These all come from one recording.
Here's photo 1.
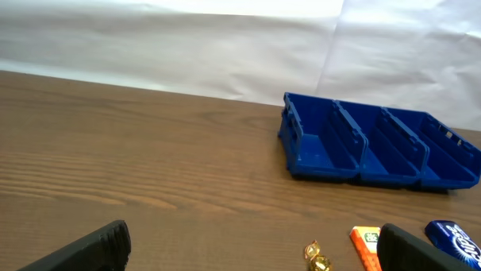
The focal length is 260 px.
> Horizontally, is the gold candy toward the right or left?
right
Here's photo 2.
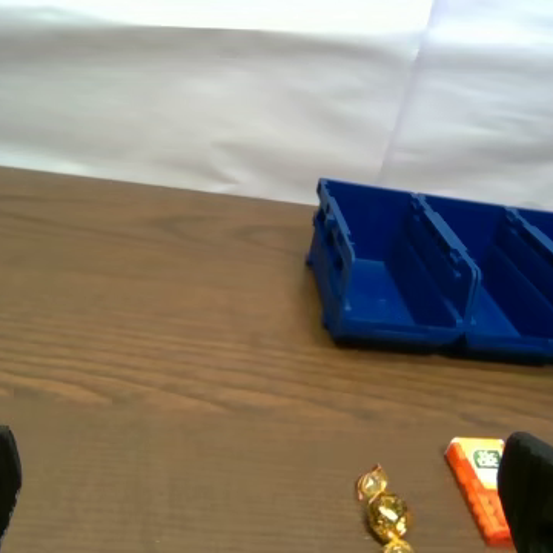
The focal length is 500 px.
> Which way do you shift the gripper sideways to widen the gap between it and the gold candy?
left
